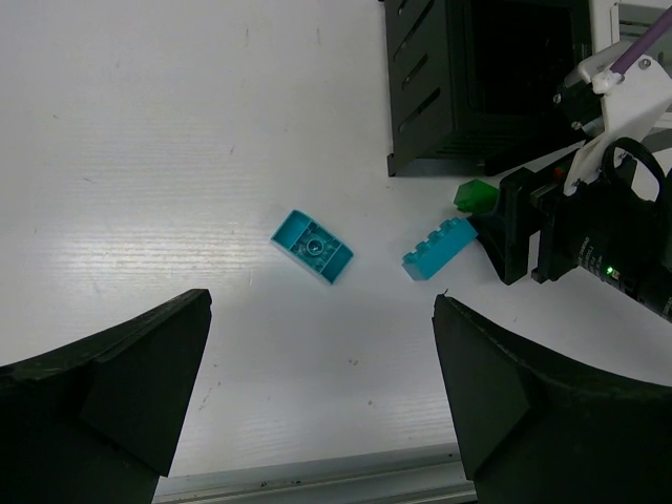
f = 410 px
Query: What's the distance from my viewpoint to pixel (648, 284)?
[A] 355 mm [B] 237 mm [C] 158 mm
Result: B
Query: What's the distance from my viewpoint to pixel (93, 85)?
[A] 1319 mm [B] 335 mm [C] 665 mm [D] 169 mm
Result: B
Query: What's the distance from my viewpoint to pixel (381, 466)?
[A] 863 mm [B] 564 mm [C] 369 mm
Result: C
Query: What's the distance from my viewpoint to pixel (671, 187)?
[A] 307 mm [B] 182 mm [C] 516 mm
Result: B
